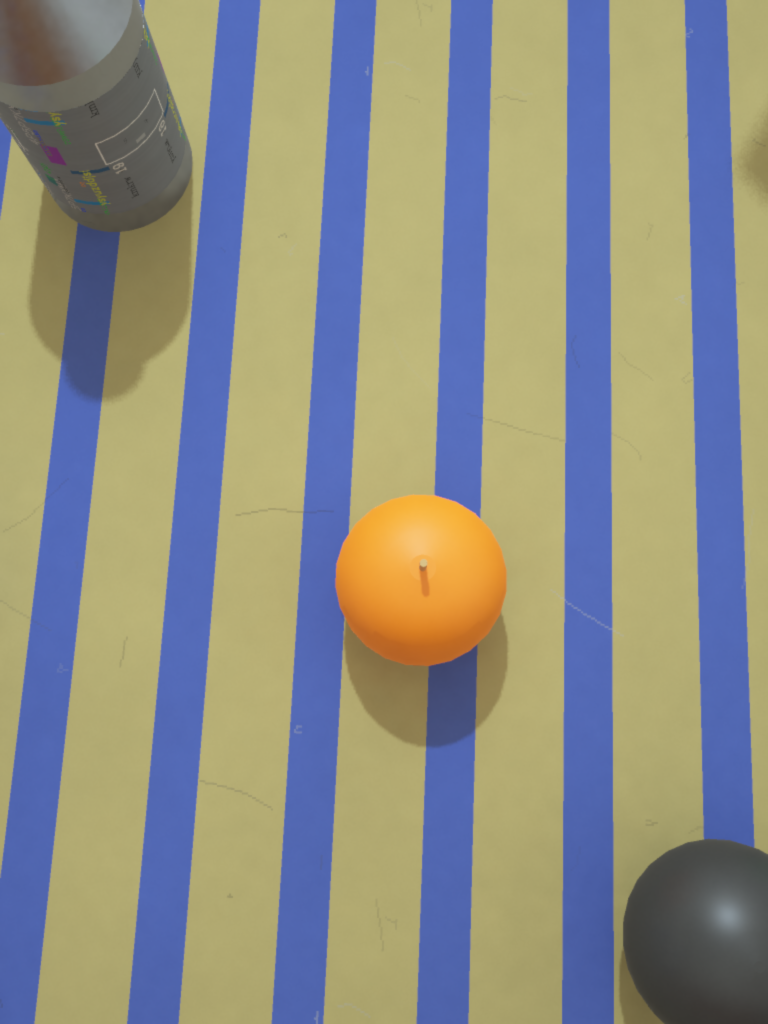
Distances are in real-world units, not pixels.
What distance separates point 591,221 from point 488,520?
0.136 metres

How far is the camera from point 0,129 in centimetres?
42.4

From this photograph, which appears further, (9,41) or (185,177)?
(185,177)

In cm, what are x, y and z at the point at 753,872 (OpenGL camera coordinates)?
(11.6, -11.3, -30.7)

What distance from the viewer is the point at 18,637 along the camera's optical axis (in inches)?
14.88

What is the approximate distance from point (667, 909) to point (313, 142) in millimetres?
327

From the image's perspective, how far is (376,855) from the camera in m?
0.360

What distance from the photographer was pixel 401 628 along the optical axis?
327mm

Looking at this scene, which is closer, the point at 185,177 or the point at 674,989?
the point at 674,989

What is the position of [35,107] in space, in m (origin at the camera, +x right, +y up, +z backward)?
(-0.117, 0.136, -0.329)

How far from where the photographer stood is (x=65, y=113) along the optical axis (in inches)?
13.11

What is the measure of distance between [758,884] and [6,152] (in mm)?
405

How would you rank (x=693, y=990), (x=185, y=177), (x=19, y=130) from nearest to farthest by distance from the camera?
1. (x=693, y=990)
2. (x=19, y=130)
3. (x=185, y=177)

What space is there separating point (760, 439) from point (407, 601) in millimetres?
168

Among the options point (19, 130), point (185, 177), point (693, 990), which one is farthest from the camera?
point (185, 177)

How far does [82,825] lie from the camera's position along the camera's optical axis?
0.363 meters

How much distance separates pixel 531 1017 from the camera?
34.8 cm

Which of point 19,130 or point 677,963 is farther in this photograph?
point 19,130

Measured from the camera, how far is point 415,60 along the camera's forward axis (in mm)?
428

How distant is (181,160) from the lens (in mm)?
402

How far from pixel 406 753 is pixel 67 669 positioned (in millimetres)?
133

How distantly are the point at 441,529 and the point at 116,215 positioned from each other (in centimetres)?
19.4

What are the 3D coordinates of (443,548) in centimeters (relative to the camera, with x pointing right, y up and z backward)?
(2.0, -1.2, -32.7)
